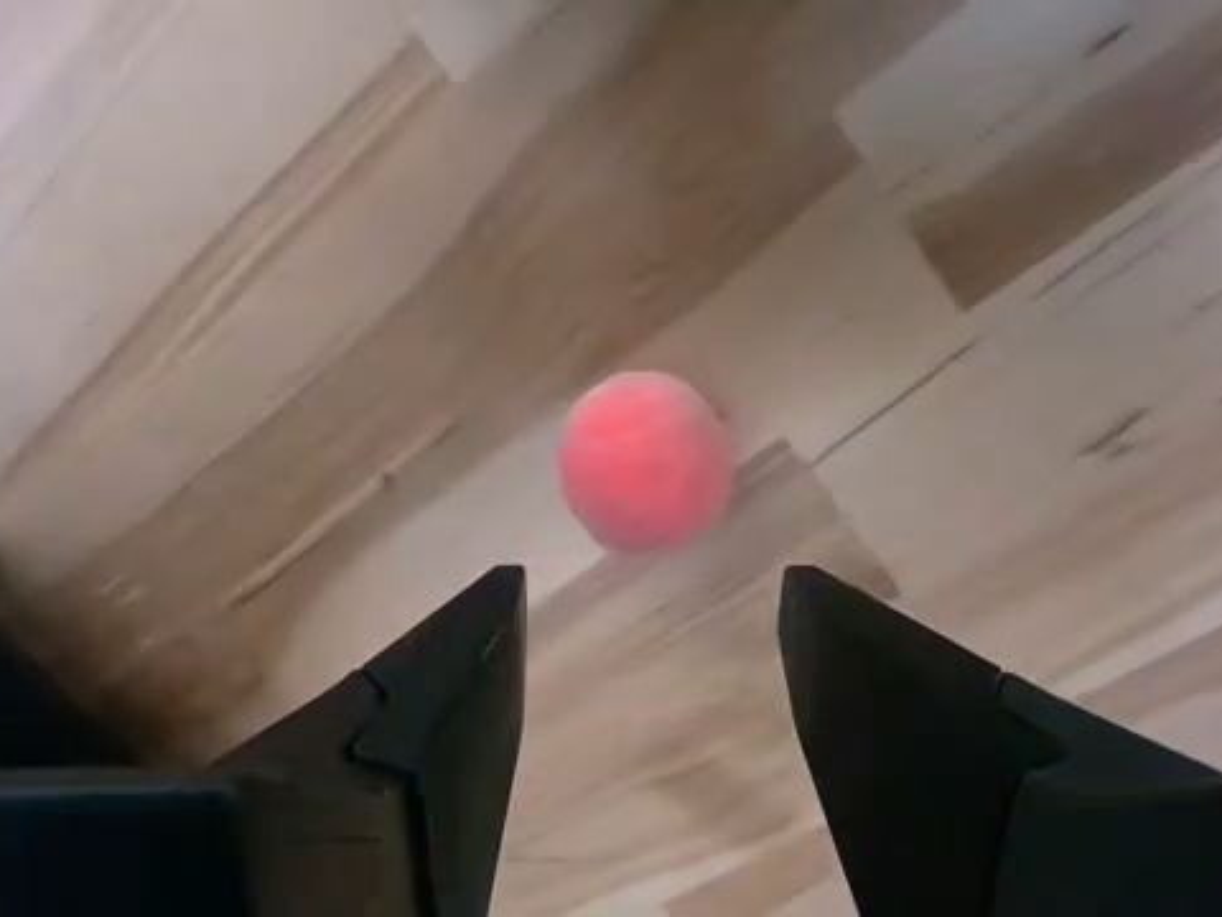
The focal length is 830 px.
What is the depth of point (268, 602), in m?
0.194
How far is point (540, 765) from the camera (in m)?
0.204
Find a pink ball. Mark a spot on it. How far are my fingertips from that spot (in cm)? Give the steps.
Where the fingertips would meet: pixel (670, 610), depth ≈ 11.0 cm
Pink ball: pixel (642, 459), depth ≈ 16.4 cm
Forward = object depth - fingertip depth = 16.4 - 11.0 = 5.4 cm
Right of the fingertips ≈ 0.0 cm
Down from the fingertips ≈ -2.0 cm
Distance = √(forward² + right² + down²) = √(5.4² + 0.0² + (-2.0)²) = 5.8 cm
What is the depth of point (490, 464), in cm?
17.4
